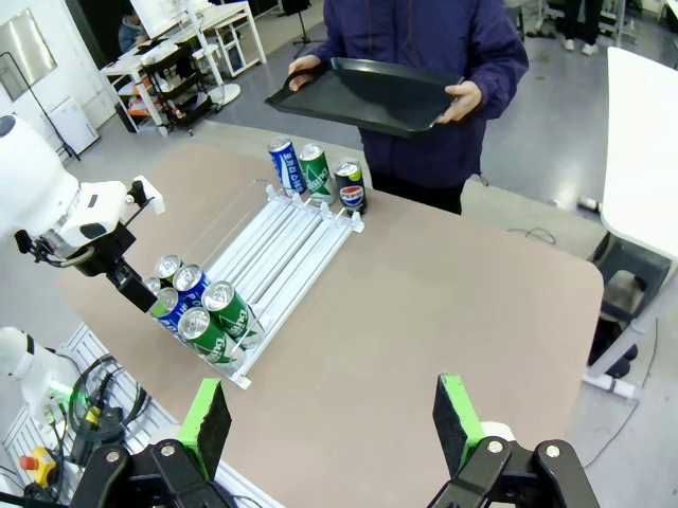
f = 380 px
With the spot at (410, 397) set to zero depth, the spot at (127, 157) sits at 2.35 metres.
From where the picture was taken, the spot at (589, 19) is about 2.51 metres away.
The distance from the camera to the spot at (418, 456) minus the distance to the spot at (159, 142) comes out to -2.42 metres.
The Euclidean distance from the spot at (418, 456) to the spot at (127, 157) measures 3.32 metres.
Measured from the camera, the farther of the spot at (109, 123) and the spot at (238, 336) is the spot at (109, 123).
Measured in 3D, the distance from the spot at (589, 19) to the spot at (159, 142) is 4.06 metres.
